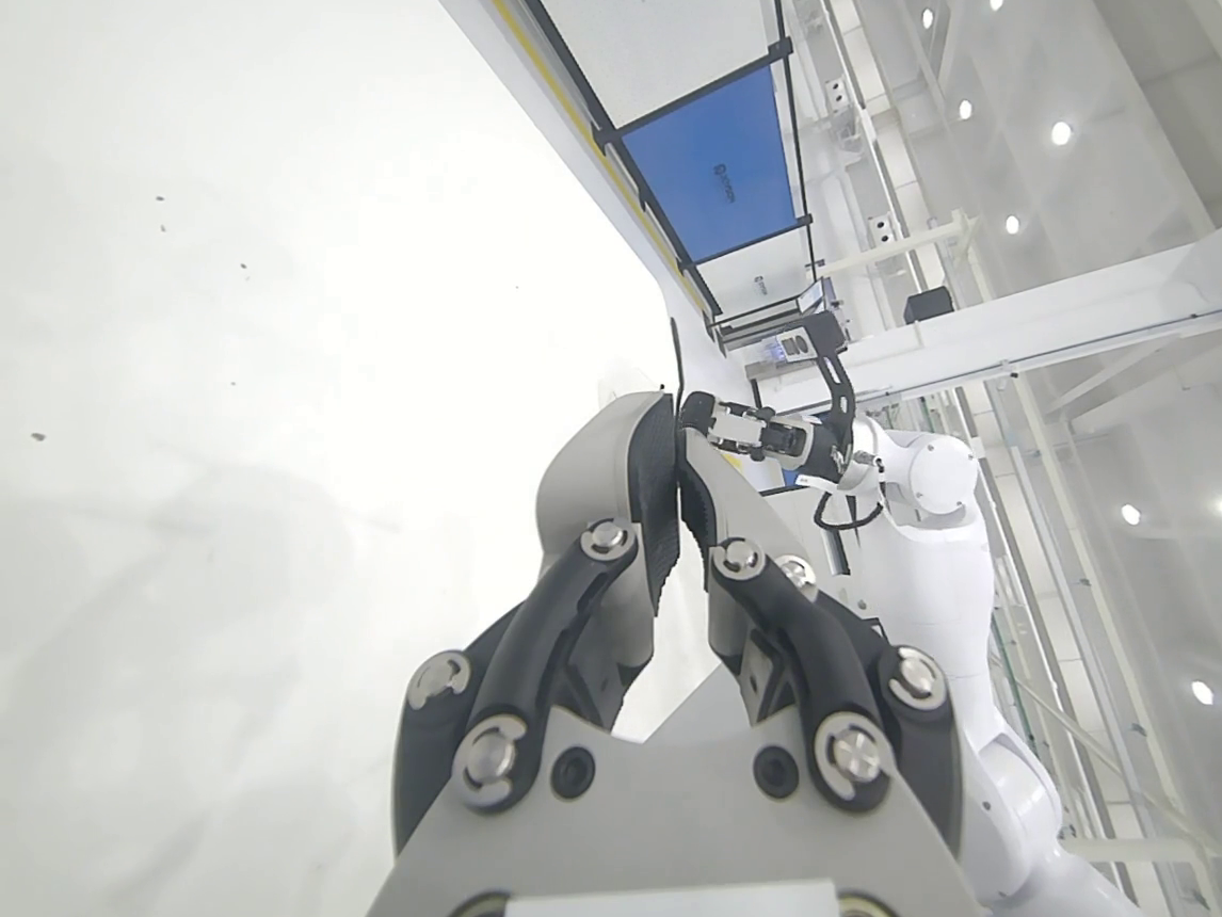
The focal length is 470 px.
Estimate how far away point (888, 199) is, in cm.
391.7
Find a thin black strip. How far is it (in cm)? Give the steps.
Pixel: (780, 48)
Edges: (607, 140), (790, 44)
Apparent span = √((790 − 607)² + (140 − 44)²) = 207 px
Physical span ≈ 82.1 cm
Distance from the camera = focal length × physical span / apparent span = 470 × 82.1 / 207 = 186.4 cm
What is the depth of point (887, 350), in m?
2.932
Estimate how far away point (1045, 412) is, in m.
3.872
